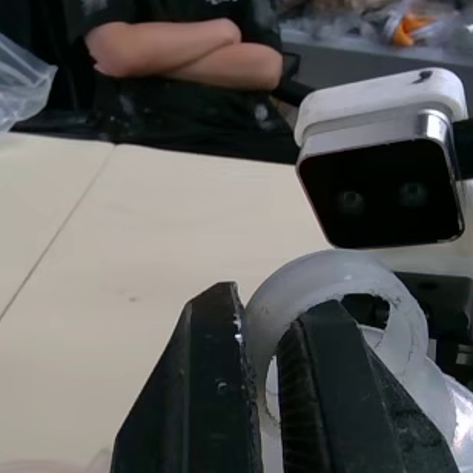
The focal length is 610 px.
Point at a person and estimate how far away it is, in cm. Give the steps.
Location: (168, 11)
Endpoints: (86, 43), (275, 15)
Apparent size = √((275 - 86)² + (43 - 15)²) = 191 px
True size ≈ 32.9 cm
Distance from the camera = focal length · true size / apparent size = 610 · 32.9 / 191 = 105.1 cm
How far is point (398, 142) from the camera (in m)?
0.152
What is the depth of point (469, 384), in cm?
16.2
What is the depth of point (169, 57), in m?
0.985
